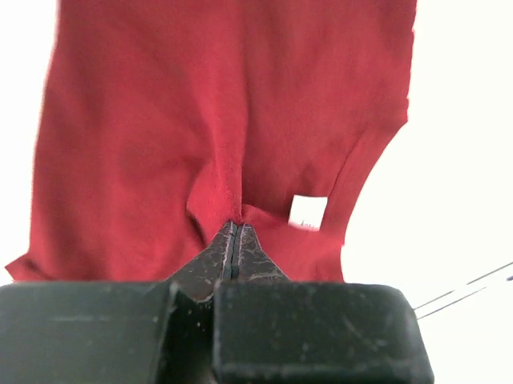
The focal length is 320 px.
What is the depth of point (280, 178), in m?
0.250
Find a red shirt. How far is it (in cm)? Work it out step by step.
Location: (195, 114)
Edge pixels: (38, 140), (389, 140)
Size in pixels = 389 - 38 = 351 px
Real size ≈ 26.9 cm
Depth = focal length * real size / size in pixels = 320 * 26.9 / 351 = 24.5 cm
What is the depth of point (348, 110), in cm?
23.5
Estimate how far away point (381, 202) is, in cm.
27.1
